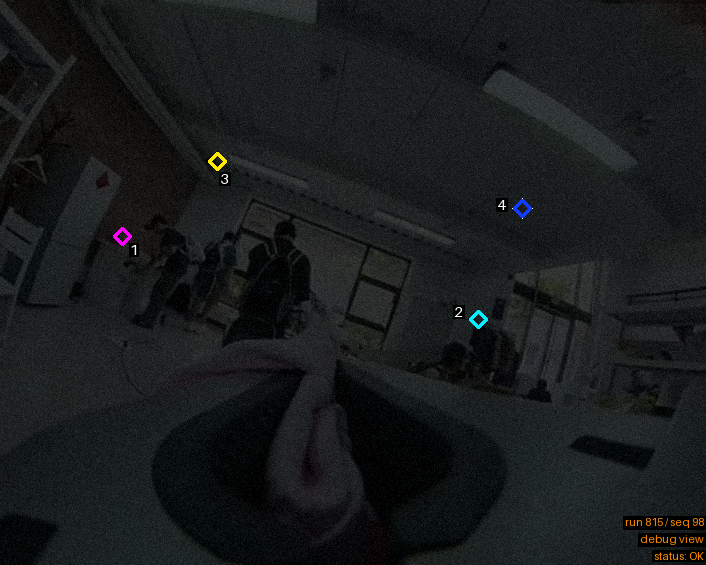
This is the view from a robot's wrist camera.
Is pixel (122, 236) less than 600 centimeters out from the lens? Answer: yes
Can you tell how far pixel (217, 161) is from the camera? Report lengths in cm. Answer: 436
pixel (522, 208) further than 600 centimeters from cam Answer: no
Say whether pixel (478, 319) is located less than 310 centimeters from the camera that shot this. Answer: no
